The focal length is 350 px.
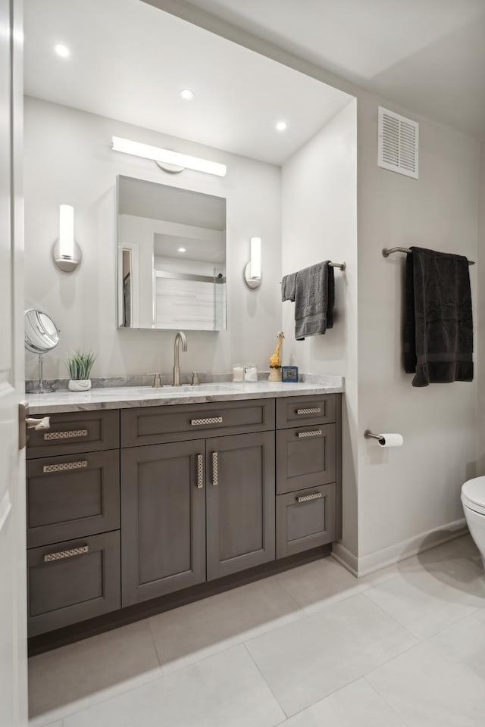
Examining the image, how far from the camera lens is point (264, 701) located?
1173 millimetres

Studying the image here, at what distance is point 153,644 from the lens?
1.41 metres

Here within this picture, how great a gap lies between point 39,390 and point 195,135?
1.71 m

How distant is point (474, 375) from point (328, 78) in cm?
195

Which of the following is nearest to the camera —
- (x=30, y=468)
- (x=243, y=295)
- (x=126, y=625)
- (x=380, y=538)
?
(x=30, y=468)

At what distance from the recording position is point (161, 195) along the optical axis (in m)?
2.09

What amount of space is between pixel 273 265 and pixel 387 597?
2.01 m

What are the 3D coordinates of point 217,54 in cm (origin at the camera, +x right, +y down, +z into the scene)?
(-11, -137, 157)

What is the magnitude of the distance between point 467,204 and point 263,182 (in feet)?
4.30

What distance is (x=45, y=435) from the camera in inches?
50.7

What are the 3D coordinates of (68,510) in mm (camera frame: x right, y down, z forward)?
(-657, 554, 1339)

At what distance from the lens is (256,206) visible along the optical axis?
2.39 metres

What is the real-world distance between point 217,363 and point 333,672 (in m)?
1.58

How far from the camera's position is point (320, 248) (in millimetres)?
2092

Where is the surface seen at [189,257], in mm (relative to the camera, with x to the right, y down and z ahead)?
(-327, -651, 2168)

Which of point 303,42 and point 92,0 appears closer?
point 92,0

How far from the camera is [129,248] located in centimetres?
200

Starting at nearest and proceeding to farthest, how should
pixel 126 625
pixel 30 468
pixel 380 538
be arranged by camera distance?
pixel 30 468 → pixel 126 625 → pixel 380 538

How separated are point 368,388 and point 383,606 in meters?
1.01

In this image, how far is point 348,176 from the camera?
187 cm

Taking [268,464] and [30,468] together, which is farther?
[268,464]

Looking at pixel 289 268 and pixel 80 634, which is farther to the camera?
pixel 289 268

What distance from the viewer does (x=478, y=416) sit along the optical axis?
7.64 ft
